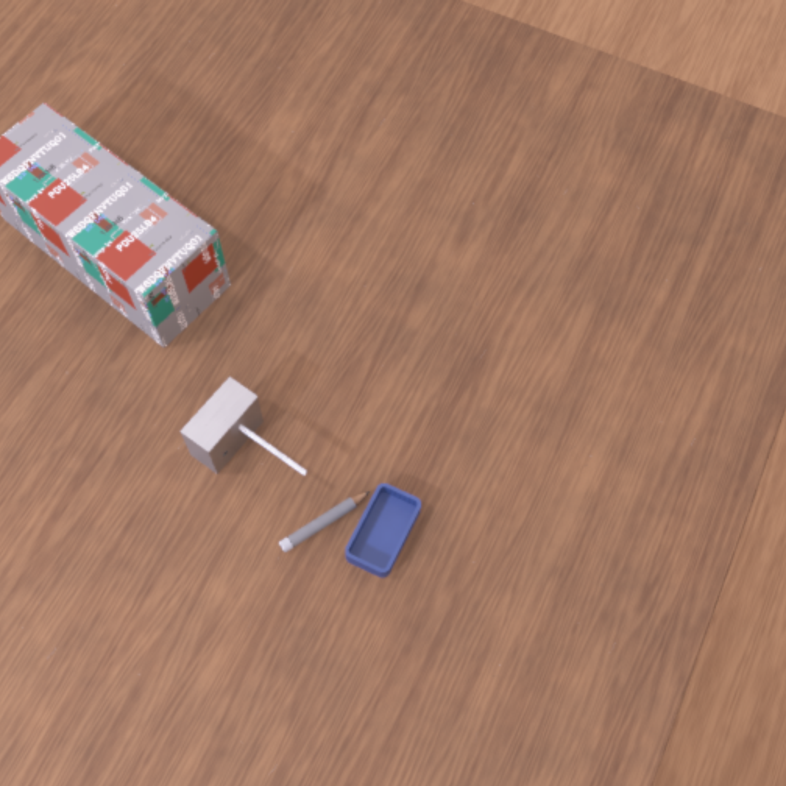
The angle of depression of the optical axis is 64 deg.
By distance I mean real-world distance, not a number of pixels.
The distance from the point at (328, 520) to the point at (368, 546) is 3.9 cm.
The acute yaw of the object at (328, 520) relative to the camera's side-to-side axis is 35 deg.
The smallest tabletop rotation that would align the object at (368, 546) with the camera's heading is 23 deg.
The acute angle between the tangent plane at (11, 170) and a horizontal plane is 0 deg.
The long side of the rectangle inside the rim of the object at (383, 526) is 6.3 cm.
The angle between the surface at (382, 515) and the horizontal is 0 deg.
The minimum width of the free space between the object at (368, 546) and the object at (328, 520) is 0.5 cm.
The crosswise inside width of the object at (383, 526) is 3.3 cm.
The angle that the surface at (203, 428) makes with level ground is 0 deg.
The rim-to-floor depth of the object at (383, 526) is 1.3 cm.
